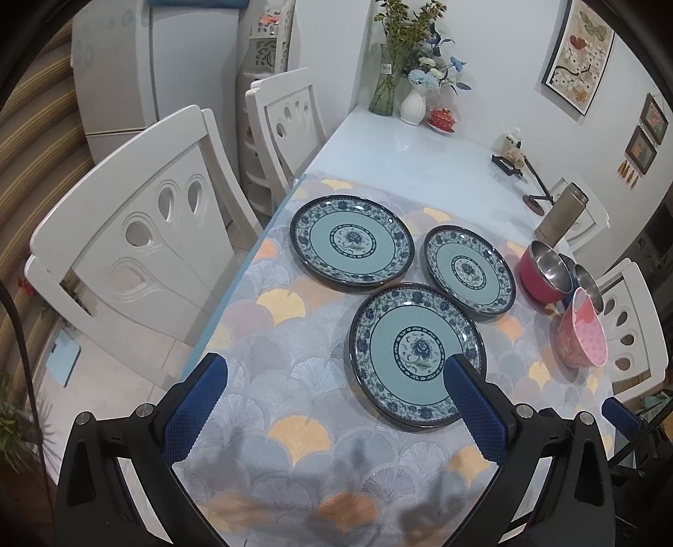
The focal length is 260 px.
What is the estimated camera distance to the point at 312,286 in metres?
0.308

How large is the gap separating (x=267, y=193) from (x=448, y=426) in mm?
1235

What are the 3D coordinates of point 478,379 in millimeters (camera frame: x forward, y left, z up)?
(83, -56, -38)

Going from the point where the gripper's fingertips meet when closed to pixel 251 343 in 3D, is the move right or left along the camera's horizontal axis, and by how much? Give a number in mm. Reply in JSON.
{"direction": "left", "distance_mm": 85}

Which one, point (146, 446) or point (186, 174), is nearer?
point (146, 446)

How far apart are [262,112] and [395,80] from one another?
1.884 ft

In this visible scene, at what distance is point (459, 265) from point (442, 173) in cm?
33.8

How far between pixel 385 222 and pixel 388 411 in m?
0.277

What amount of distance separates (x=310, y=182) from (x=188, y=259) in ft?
0.794

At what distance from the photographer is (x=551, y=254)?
36.0 cm

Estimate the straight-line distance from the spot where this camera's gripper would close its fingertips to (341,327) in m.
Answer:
0.153

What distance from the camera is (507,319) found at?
324mm

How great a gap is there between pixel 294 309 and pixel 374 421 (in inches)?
5.85

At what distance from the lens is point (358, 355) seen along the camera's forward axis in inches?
9.97

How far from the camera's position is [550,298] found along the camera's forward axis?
31.9cm

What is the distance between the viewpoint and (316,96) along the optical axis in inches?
26.13

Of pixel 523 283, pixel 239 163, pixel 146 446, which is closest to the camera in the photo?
pixel 146 446

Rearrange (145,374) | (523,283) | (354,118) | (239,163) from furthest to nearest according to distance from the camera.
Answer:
(239,163) > (354,118) > (523,283) > (145,374)

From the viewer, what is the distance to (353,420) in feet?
0.738

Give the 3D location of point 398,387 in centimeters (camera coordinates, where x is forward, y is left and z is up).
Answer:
(24.7, -6.9, -11.1)

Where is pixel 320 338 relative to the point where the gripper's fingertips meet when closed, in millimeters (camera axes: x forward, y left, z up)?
(140, 13, -28)

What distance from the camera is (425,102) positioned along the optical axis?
732 millimetres

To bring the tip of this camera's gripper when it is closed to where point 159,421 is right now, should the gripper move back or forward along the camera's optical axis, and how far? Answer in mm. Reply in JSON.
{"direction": "back", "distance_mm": 72}

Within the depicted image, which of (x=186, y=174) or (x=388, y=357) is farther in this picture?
(x=186, y=174)

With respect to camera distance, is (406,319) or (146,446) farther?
(406,319)

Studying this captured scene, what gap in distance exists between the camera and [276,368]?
9.61 inches

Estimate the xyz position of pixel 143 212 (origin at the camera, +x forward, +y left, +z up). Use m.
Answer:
(0.261, 0.245, 0.088)
